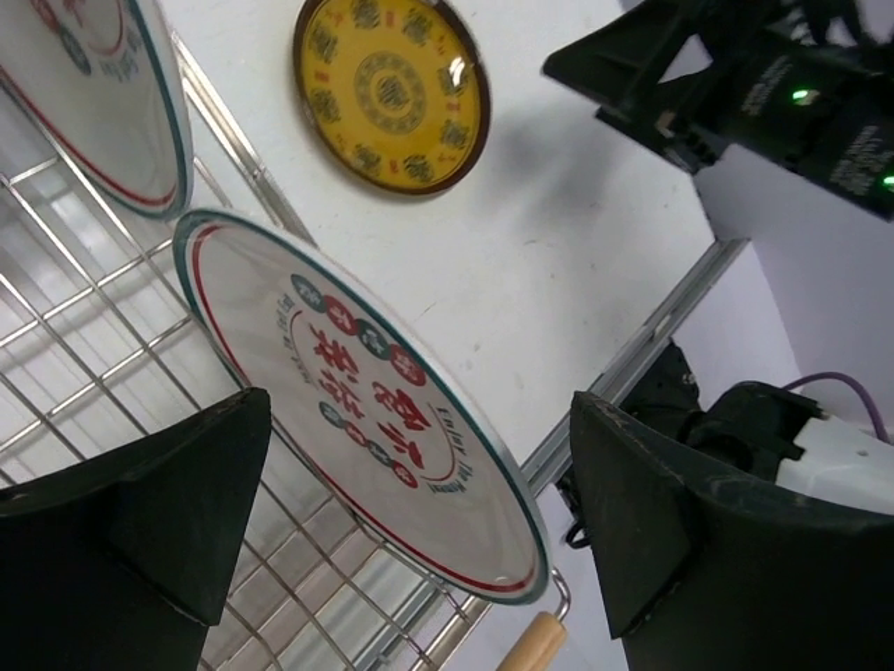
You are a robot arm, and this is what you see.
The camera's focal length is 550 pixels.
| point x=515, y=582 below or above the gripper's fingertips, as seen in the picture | below |
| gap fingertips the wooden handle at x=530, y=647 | 13.7 cm |
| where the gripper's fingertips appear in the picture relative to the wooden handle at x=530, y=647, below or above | above |
